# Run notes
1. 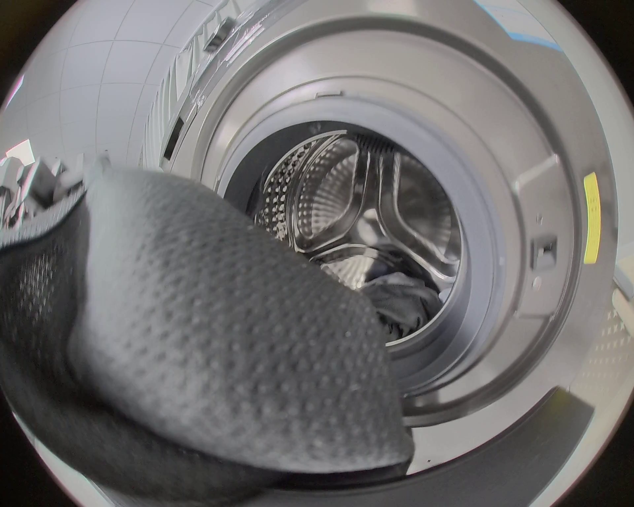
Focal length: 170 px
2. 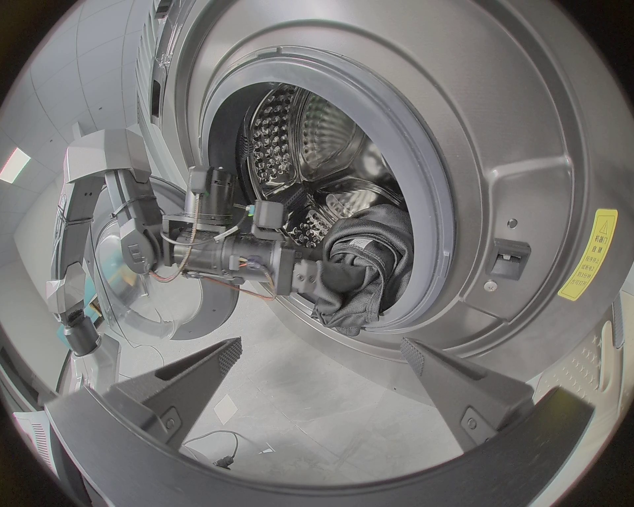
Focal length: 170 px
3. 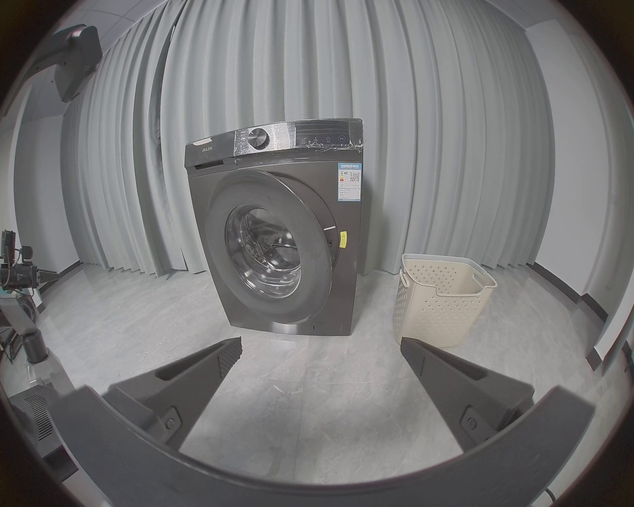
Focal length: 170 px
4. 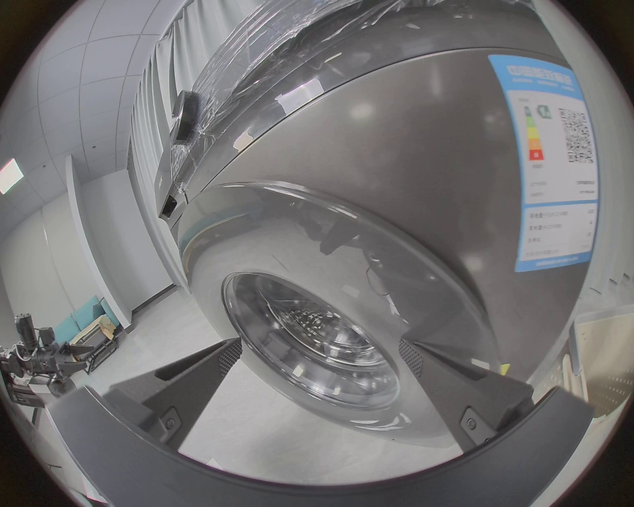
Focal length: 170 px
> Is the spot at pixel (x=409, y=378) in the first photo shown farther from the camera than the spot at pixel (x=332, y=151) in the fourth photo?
Yes
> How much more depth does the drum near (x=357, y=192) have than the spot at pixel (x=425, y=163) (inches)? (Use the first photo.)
12.3 inches
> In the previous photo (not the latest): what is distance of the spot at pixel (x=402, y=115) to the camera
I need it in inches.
31.2 inches
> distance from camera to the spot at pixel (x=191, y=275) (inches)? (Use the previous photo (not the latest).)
50.4 inches
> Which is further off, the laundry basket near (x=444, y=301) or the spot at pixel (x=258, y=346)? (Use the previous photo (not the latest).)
The spot at pixel (x=258, y=346)
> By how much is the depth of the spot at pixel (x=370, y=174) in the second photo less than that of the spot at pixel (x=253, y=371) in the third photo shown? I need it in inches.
8.9 inches
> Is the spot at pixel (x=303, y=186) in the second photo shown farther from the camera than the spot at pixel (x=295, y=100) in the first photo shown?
Yes
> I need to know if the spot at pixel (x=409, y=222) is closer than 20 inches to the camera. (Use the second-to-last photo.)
No
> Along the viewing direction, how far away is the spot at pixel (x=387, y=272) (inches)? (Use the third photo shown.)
49.6 inches
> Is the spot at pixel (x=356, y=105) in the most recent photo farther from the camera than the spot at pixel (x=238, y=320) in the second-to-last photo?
No
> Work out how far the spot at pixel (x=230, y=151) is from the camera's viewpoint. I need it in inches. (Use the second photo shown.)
8.1 inches
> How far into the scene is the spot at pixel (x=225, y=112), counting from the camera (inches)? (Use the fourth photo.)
3.7 inches
